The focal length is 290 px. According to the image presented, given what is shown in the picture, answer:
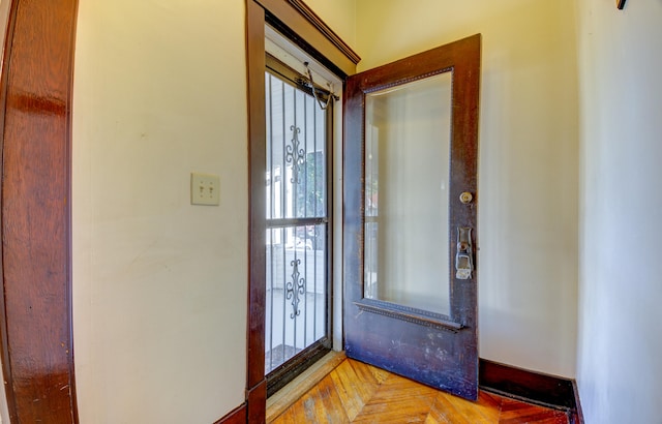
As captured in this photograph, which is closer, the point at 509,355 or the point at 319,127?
the point at 509,355

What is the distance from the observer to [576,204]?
1466 millimetres

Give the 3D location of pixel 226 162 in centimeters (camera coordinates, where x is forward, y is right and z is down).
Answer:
(118, -42, -20)

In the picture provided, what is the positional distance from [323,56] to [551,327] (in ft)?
6.49

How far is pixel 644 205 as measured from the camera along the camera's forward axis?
0.62 m

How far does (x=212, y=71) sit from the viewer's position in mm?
1139

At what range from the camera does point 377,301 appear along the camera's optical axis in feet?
6.20

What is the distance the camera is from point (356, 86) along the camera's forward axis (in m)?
1.95

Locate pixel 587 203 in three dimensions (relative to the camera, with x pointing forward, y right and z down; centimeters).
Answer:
(127, 112, -4)

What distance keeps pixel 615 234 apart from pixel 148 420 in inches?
61.8

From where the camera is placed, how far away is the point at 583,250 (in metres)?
1.36

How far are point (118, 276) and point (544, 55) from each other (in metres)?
2.15

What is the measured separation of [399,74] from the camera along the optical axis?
1766 millimetres

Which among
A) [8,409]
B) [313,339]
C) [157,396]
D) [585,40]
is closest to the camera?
[8,409]

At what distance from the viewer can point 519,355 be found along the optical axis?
63.7 inches

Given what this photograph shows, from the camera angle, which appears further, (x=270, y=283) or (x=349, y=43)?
(x=349, y=43)

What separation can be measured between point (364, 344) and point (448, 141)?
4.61 ft

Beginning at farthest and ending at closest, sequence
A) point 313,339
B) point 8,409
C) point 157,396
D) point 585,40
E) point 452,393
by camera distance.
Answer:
point 313,339 → point 452,393 → point 585,40 → point 157,396 → point 8,409

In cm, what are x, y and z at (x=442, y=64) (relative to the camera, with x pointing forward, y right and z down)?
(161, 61, -81)

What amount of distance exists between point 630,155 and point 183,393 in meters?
1.56

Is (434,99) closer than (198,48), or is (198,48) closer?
(198,48)

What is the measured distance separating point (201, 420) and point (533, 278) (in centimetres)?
171

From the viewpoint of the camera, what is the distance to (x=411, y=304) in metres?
1.91
